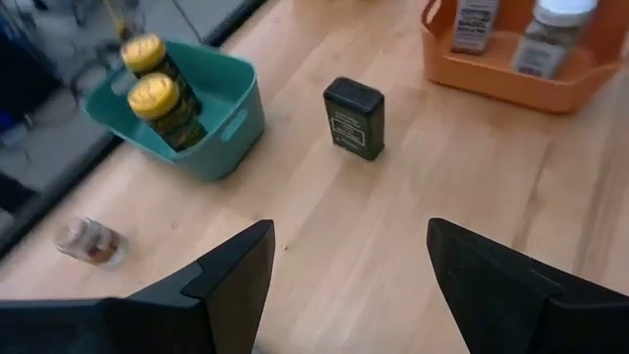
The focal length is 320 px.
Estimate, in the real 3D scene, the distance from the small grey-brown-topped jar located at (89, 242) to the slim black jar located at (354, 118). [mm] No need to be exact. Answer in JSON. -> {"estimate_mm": 298}
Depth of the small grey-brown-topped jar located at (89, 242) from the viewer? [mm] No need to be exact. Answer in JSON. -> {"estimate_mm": 323}
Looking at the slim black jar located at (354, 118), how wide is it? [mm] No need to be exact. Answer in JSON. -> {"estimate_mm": 61}
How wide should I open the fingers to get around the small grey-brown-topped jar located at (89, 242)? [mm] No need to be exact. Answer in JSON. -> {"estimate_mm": 40}
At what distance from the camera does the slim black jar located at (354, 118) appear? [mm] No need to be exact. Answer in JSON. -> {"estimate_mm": 319}
